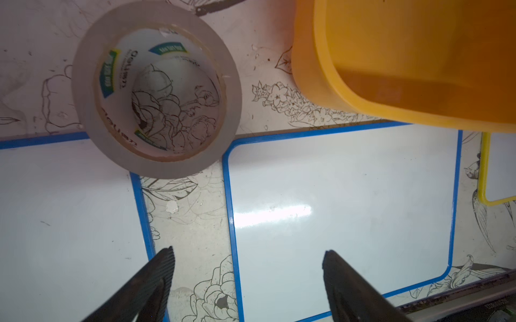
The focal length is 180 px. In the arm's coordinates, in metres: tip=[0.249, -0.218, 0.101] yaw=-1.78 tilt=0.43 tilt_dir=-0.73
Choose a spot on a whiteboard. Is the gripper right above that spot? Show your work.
Whiteboard: at (353, 190)
Where the gripper would land: (229, 202)
Offset right in the picture: about 0.146 m
Offset up in the picture: about 0.002 m
Picture right, in the arm's axes = (cos(yaw), sin(yaw)) = (cos(-1.78), sin(-1.78)) = (-0.208, -0.978)
Picture up, in the arm's axes = (-sin(yaw), cos(yaw)) = (0.978, -0.208)
Move = offset right * picture right + offset up * picture up = 0.146 * (-0.208, -0.978) + 0.002 * (0.978, -0.208) = (-0.028, -0.143) m
Target = tip + move = (0.249, -0.218) + (-0.028, -0.143) = (0.221, -0.361) m
Distance to move = sqrt((-0.028)^2 + (-0.143)^2) = 0.146 m
Lined up (within 0.02 m)? 0.146 >= 0.02, so no
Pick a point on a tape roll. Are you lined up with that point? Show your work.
Tape roll: at (156, 90)
Where the gripper would land: (229, 202)
Offset right in the picture: about -0.062 m
Offset up in the picture: about 0.100 m
Picture right, in the arm's axes = (cos(yaw), sin(yaw)) = (cos(-1.78), sin(-1.78)) = (-0.208, -0.978)
Picture up, in the arm's axes = (-sin(yaw), cos(yaw)) = (0.978, -0.208)
Move = offset right * picture right + offset up * picture up = -0.062 * (-0.208, -0.978) + 0.100 * (0.978, -0.208) = (0.111, 0.040) m
Target = tip + move = (0.249, -0.218) + (0.111, 0.040) = (0.360, -0.178) m
Distance to move = sqrt(0.111^2 + 0.040^2) = 0.118 m
Lined up (within 0.02 m)? 0.118 >= 0.02, so no
